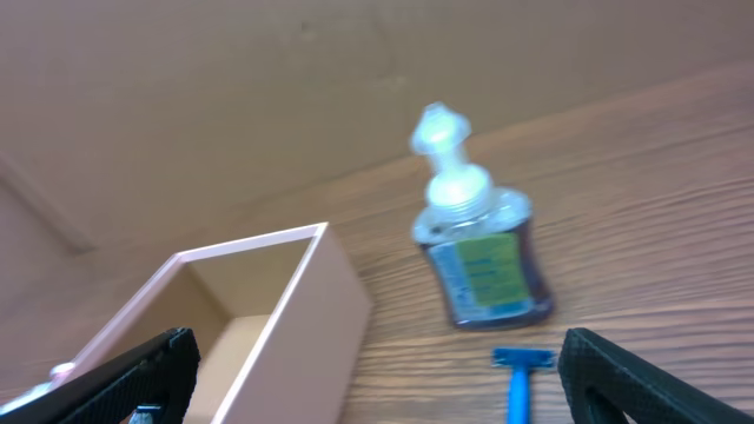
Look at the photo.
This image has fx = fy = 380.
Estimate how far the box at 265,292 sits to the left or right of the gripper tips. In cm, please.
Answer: Left 11.5 cm
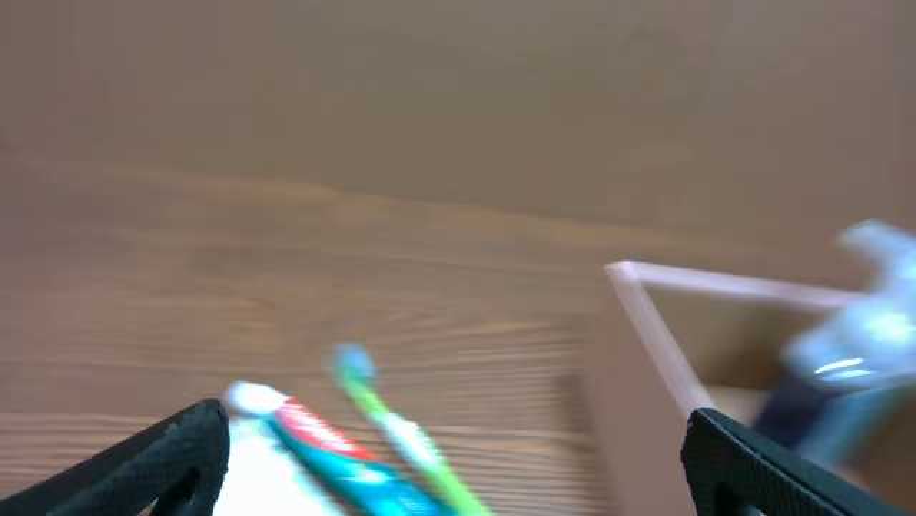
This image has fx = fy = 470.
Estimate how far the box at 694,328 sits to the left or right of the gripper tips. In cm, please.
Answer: Right 18.1 cm
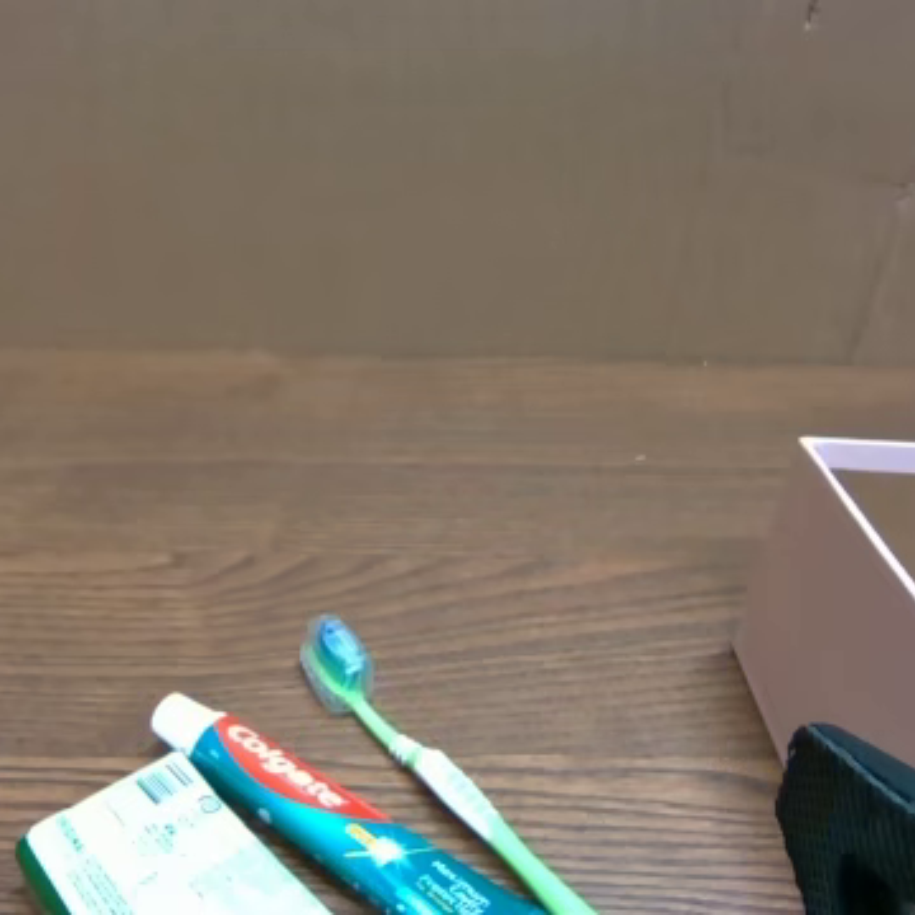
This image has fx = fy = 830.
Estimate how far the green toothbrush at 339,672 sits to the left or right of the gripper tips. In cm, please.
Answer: Left 1.6 cm
